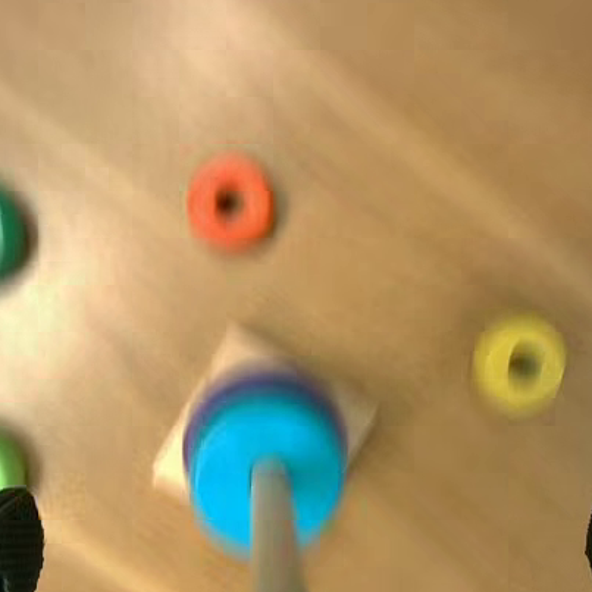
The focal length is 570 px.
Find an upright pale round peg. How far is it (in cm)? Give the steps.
Position in the image: (279, 580)
Endpoints: (250, 561), (301, 559)
Span in pixels = √((301 − 250)² + (561 − 559)²) = 51 px
Real span ≈ 1.3 cm
Depth = focal length × real span ÷ span in pixels = 570 × 1.3 ÷ 51 = 14.5 cm
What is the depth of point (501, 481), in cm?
31.4
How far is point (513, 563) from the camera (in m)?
0.316
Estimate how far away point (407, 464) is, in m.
0.309
